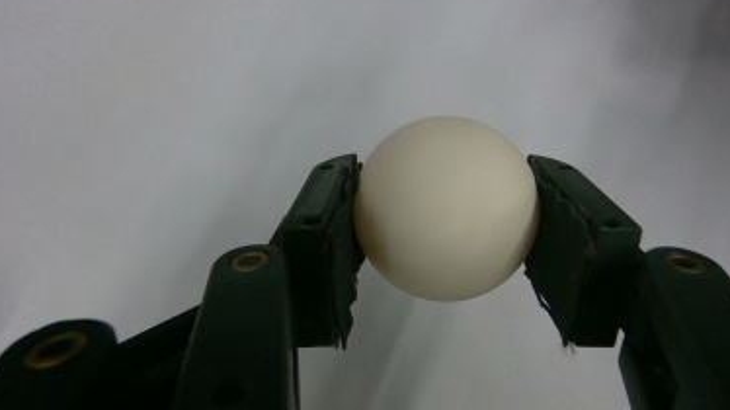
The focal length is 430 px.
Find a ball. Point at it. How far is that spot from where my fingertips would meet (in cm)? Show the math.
Where the fingertips would meet: at (438, 204), depth ≈ 11.4 cm
Ball: at (446, 207), depth ≈ 7.0 cm
Forward = object depth − fingertip depth = 7.0 − 11.4 = -4.4 cm
Right of the fingertips ≈ -0.2 cm
Down from the fingertips ≈ -0.2 cm
Total distance = √(forward² + right² + down²) = √((-4.4)² + (-0.2)² + (-0.2)²) = 4.4 cm
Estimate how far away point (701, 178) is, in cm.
18.2
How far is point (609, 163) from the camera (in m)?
0.184
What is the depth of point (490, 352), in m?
0.159
